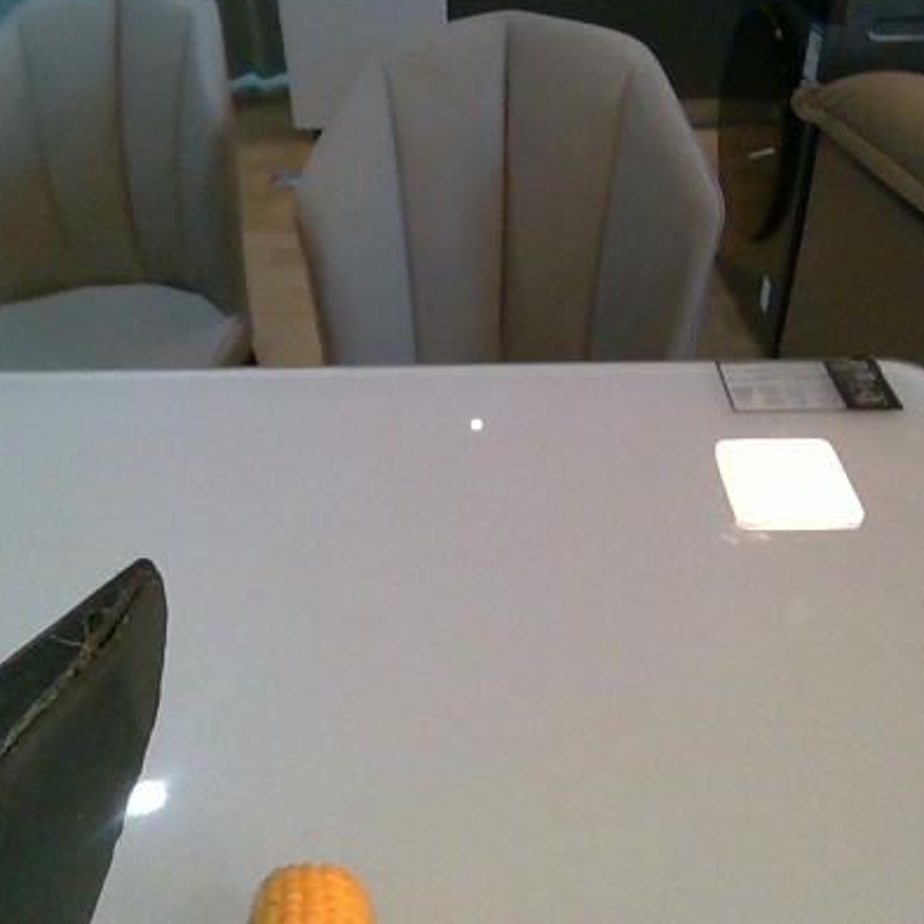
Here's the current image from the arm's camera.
Under 50 cm from my fingertips to the corn? Answer yes or no.
Yes
